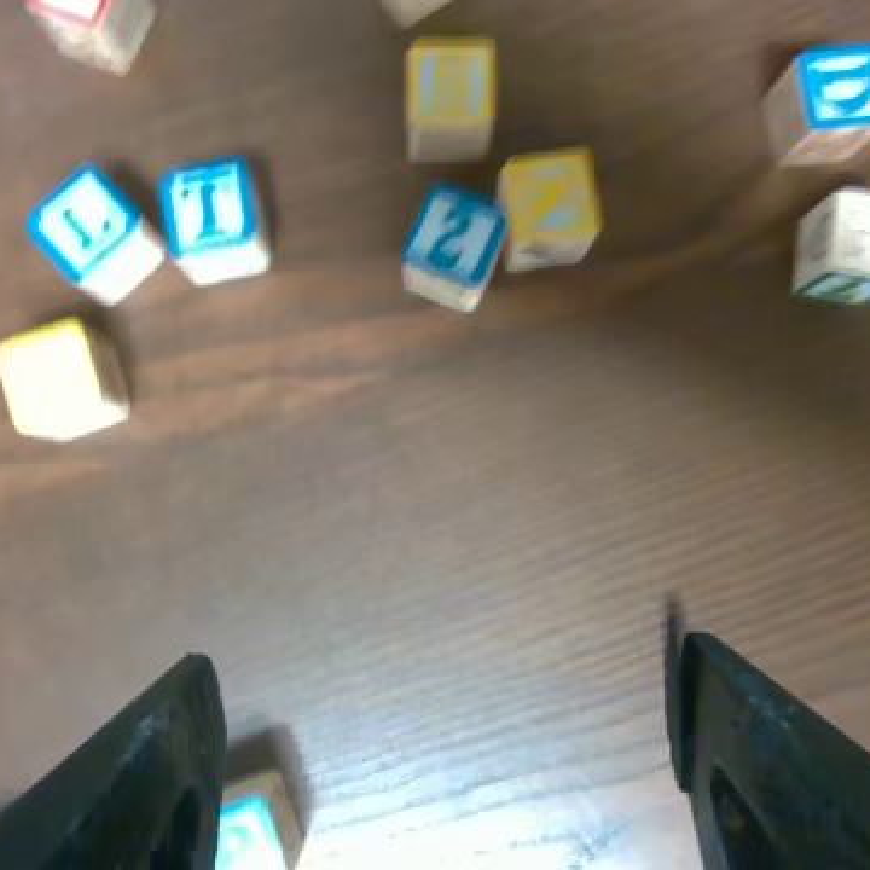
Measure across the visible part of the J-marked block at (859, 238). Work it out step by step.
Real size ~ 4.0 cm
Edges: (853, 302), (865, 189)
Size in pixels = sqrt((865 - 853)**2 + (302 - 189)**2) = 114 px
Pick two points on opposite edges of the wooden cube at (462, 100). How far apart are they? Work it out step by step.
Real size ~ 3.1 cm
Edges: (407, 100), (494, 100)
Size in pixels = 494 - 407 = 87 px
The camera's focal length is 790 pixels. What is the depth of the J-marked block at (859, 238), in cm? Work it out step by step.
Distance from the camera = focal length * real size / size in pixels = 790 * 4.0 / 114 = 27.7 cm
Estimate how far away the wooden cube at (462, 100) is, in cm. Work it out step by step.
Distance from the camera = focal length * real size / size in pixels = 790 * 3.1 / 87 = 28.1 cm
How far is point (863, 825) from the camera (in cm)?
5.7
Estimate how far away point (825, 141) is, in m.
0.287
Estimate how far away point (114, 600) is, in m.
0.286
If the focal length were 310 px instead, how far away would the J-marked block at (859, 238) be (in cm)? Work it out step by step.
Distance from the camera = focal length * real size / size in pixels = 310 * 4.0 / 114 = 10.9 cm
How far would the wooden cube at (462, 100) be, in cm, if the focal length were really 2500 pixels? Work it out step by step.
Distance from the camera = focal length * real size / size in pixels = 2500 * 3.1 / 87 = 89.1 cm
